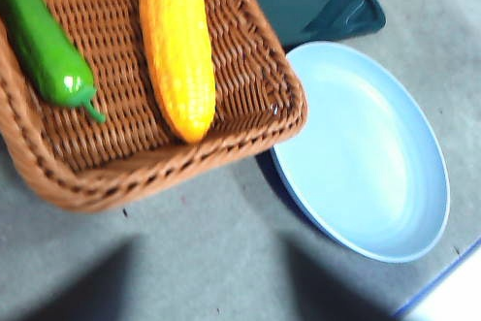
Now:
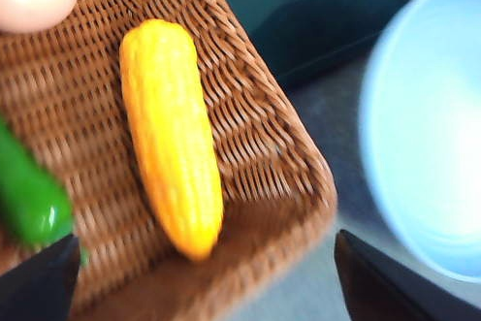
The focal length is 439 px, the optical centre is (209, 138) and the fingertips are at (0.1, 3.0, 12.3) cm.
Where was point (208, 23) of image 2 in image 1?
out of view
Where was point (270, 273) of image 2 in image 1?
[251, 147]
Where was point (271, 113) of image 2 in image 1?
[259, 43]
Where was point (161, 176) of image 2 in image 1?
[168, 69]
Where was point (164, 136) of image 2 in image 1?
[173, 39]
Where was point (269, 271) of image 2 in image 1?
[251, 143]
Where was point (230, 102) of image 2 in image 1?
[227, 36]
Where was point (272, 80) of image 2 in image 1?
[262, 17]
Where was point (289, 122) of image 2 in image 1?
[274, 49]
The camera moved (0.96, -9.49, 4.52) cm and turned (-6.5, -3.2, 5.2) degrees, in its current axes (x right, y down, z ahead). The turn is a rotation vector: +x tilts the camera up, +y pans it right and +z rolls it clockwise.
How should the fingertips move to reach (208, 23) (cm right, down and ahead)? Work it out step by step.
Same point in image 1: out of view, so can't triangulate
Depth ≈ 27.8 cm
Right of the camera = (x - centre x) * depth / focal length = (208 - 209) * 27.8 / 439 = -0.1 cm
Down from the camera = (y - centre y) * depth / focal length = (23 - 138) * 27.8 / 439 = -7.3 cm
Offset = (right, down, depth) - fingertips = (-0.1, -7.3, 27.8) - (0.1, 3.0, 12.3) = (-0.2, -10.3, 15.5) cm
Would closing now pinch that exact spot? no
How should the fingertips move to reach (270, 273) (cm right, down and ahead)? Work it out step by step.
Same point in image 1: (251, 147)
Lens distortion: small
Without the rotation = (251, 147) rotated by (6.5, 3.2, -5.2) degrees = (275, 92)
Parallax in y = 92 - 273 = -181 px
Pixels from centre = 92 - 138 = -46 px
Depth = (focal length * move down - pixels from centre * move ahead) / parallax = (439 * (-9.49) - (-46) * 4.52) / (-181) = (-4166.11 - (-207.92)) / (-181) = -3958.19 / (-181) = 21.9 cm
Right of the camera = (x - centre x) * depth / focal length = (270 - 209) * 21.9 / 439 = 3.0 cm
Down from the camera = (y - centre y) * depth / focal length = (273 - 138) * 21.9 / 439 = 6.7 cm
Offset = (right, down, depth) - fingertips = (3.0, 6.7, 21.9) - (0.1, 3.0, 12.3) = (2.9, 3.7, 9.6) cm
Would closing now pinch that exact spot? no
